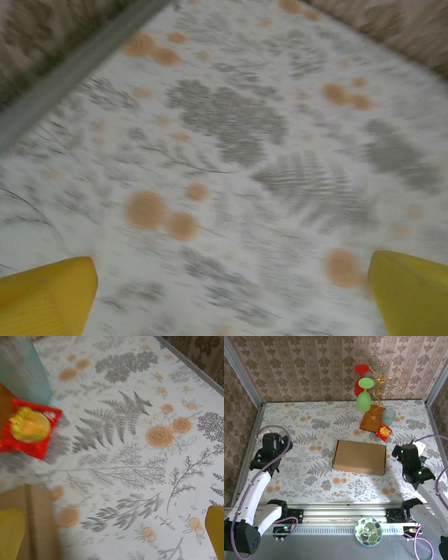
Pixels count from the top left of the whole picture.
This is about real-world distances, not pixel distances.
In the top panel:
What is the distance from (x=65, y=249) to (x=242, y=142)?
21.2 centimetres

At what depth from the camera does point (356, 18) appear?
461 millimetres

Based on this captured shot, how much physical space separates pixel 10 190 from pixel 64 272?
23.6cm

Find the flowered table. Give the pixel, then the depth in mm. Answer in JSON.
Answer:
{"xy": [231, 139], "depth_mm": 327}

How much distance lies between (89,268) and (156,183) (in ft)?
0.649

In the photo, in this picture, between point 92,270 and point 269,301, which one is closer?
point 92,270

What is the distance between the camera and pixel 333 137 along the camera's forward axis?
36.0 cm

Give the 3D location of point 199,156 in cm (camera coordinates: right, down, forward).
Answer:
(-3.0, -1.4, 30.9)

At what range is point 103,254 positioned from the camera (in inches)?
9.86

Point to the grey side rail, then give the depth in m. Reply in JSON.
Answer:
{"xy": [70, 66], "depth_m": 0.323}

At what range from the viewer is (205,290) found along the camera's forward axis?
10.09 inches

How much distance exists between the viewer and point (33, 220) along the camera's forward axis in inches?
9.81

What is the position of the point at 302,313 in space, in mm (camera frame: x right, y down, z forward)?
(75, 142, 266)

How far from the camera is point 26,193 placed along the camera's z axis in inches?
10.12

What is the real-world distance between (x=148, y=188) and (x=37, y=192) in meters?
0.103

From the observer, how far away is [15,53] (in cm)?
30.6

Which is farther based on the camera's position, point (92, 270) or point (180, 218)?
point (180, 218)

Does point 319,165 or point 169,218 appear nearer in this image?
point 169,218

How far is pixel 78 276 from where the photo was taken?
0.085m
